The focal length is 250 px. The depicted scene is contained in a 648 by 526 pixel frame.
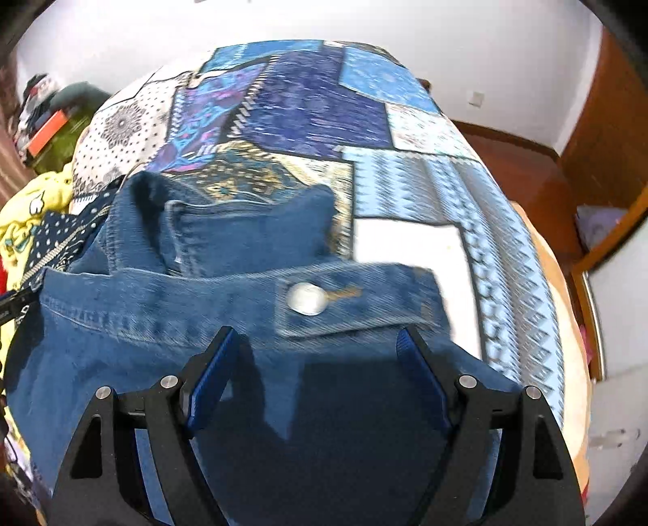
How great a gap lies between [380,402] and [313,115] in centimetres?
35.4

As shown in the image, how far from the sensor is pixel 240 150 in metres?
0.255

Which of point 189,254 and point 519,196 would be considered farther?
point 519,196

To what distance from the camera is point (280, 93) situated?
30.1 centimetres

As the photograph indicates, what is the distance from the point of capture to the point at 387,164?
26.9cm

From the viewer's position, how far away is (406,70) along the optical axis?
0.427 m

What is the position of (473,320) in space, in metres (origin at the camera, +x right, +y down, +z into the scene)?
(0.111, 0.037, 0.148)

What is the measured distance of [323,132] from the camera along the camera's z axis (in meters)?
0.304

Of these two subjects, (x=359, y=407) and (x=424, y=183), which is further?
(x=424, y=183)

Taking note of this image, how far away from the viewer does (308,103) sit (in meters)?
0.314

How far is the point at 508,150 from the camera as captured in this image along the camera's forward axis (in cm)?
110.7

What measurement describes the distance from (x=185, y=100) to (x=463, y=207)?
0.499 metres

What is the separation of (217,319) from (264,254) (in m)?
0.055

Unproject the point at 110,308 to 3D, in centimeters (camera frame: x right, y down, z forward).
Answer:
(-12.2, 2.4, 11.1)

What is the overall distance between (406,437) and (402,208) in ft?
0.616

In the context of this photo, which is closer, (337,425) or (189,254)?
(337,425)

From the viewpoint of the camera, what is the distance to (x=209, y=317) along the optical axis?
11.7cm

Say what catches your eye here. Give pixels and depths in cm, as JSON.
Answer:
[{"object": "jacket", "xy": [162, 324], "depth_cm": 11.2}]
